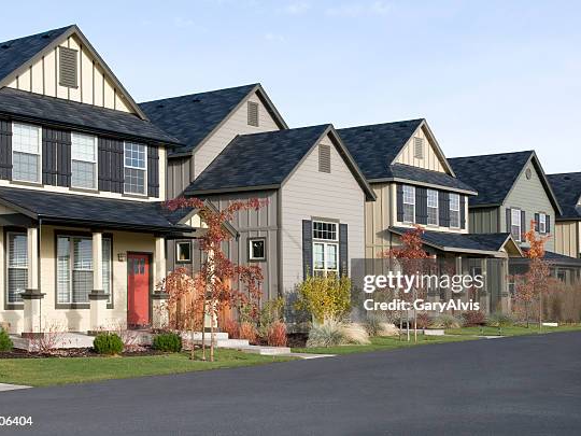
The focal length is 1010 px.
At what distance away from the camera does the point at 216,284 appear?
24.8 m

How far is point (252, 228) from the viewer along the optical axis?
3585cm

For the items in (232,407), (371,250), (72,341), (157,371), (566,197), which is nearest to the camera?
(232,407)

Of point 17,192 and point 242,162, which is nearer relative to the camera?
point 17,192

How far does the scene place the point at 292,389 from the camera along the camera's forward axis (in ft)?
57.3

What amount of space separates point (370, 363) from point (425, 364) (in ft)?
4.24

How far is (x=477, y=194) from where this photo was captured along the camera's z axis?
166 ft

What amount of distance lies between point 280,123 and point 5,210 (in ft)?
58.5

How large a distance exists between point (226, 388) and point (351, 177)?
22136 millimetres

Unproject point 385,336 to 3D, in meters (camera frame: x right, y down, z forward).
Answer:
(3.31, 4.12, 35.00)

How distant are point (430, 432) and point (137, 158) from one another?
20.9m

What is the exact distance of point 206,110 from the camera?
40.3 meters

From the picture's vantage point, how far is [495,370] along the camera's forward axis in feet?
69.7

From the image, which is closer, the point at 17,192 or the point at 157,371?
the point at 157,371

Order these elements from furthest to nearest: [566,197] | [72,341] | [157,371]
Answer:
[566,197] → [72,341] → [157,371]

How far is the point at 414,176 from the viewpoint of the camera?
4499 centimetres

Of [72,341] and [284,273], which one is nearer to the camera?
[72,341]

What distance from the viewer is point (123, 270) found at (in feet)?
98.9

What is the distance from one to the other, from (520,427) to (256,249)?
23690 mm

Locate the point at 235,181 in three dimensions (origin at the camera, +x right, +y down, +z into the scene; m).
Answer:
(-1.98, -1.31, 35.97)

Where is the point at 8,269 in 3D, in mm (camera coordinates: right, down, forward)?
(-7589, 1388, 27039)

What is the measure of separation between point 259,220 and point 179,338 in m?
9.96

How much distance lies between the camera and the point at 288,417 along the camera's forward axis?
13586 mm
